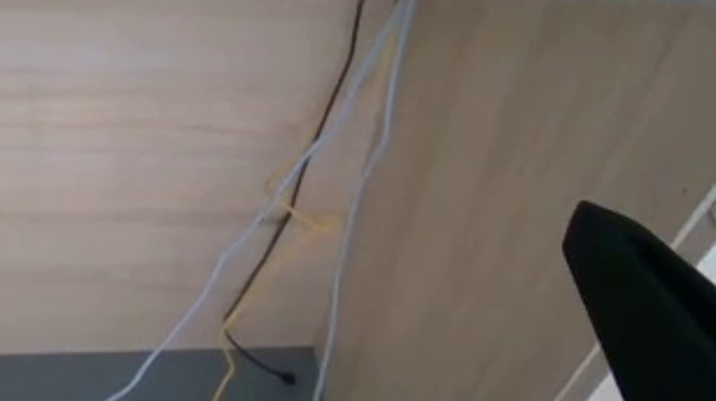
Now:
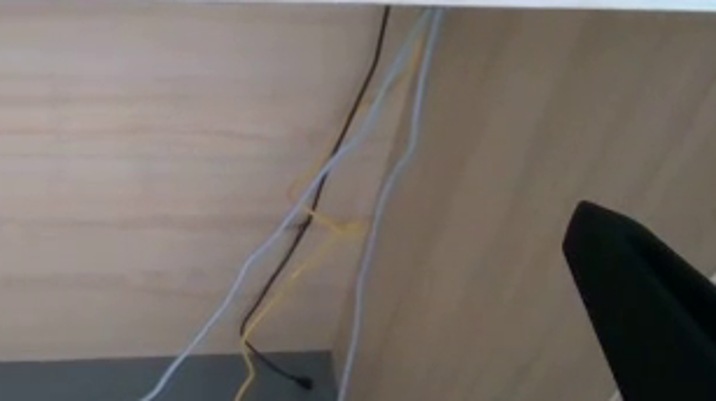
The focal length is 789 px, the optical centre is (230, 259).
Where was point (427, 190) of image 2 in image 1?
[401, 184]
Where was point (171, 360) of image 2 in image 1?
[148, 354]
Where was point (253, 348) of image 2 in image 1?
[235, 343]
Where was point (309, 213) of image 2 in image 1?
[287, 209]
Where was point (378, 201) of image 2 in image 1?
[357, 196]
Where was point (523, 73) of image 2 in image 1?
[488, 66]
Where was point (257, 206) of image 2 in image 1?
[236, 200]
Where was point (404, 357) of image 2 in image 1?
[379, 352]
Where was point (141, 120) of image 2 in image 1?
[118, 113]
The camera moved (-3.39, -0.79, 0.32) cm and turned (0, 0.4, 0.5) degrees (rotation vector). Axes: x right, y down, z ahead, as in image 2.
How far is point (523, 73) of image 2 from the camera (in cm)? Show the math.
In image 1: (488, 66)
Lens distortion: small
Without the rotation = (488, 66) rotated by (0, -0.4, -0.5) degrees = (480, 64)
Parallax in x = 480 - 523 = -43 px
Pixels from centre = 480 - 230 = 250 px
Depth = (focal length * move right - pixels from centre * move ahead) / parallax = (789 * (-3.39) - 250 * 0.32) / (-43) = (-2674.71 - 80) / (-43) = -2754.71 / (-43) = 64.1 cm
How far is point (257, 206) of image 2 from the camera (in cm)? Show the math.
In image 1: (236, 200)
Lens distortion: small
Without the rotation = (236, 200) rotated by (0, -0.4, -0.5) degrees = (230, 200)
Parallax in x = 230 - 257 = -27 px
Pixels from centre = 230 - 230 = 0 px
Depth = (focal length * move right - pixels from centre * move ahead) / parallax = (789 * (-3.39) - 0 * 0.32) / (-27) = (-2674.71 - 0) / (-27) = -2674.71 / (-27) = 99.1 cm
